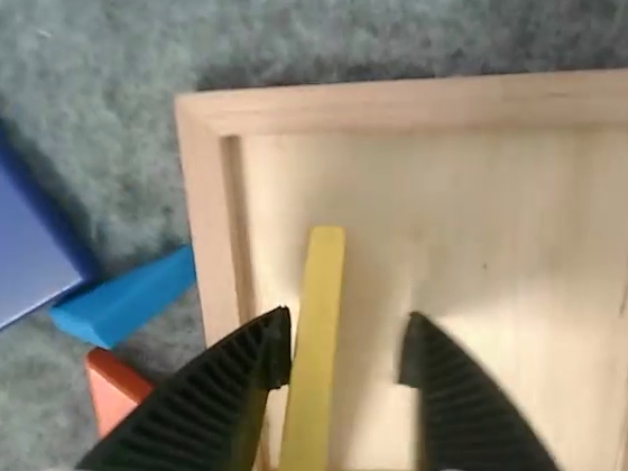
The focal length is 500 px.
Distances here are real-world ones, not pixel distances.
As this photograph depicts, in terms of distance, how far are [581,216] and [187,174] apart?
9.3 cm

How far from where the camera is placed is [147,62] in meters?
0.121

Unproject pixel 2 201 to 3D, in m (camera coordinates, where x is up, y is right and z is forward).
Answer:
(0.008, -0.075, 0.126)

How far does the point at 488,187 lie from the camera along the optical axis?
11.7 cm

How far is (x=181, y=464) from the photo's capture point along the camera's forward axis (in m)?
0.079

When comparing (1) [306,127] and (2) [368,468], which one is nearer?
(1) [306,127]

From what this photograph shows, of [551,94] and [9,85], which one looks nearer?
[551,94]

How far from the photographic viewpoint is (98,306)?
123 millimetres

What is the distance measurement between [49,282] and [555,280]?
12.7 cm

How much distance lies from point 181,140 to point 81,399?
0.285 ft

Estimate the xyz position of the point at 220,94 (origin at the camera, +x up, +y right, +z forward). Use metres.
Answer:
(0.031, -0.021, 0.114)

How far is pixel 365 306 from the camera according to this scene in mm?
131

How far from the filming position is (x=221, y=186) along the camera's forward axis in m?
0.119

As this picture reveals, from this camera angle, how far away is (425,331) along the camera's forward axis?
113 mm

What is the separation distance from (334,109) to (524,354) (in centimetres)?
7.9

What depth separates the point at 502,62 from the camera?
4.37 inches

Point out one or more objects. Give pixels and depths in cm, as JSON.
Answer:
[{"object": "square wooden tray", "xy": [203, 256], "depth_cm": 12.6}]

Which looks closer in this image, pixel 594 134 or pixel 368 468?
pixel 594 134
